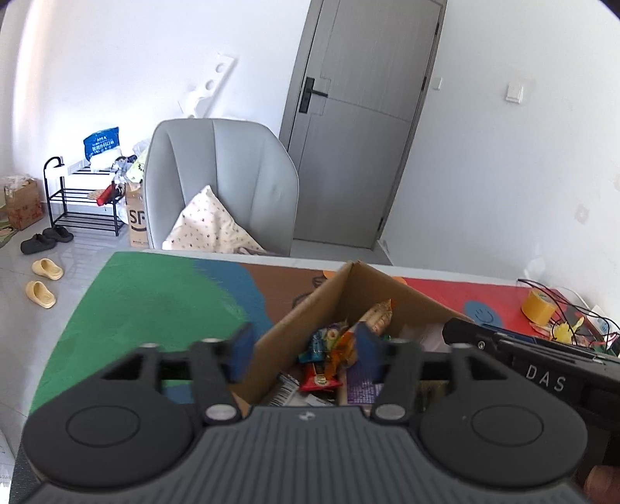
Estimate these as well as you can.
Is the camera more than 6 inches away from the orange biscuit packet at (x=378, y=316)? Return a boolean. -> True
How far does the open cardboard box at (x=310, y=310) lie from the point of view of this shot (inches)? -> 9.5 inches.
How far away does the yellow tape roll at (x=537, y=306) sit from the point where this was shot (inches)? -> 17.9 inches.
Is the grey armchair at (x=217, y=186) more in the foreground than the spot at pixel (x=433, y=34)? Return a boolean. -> True
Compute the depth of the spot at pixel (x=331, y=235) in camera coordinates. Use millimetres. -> 2092 millimetres.
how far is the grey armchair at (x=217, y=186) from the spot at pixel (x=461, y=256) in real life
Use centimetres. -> 112.3 centimetres.
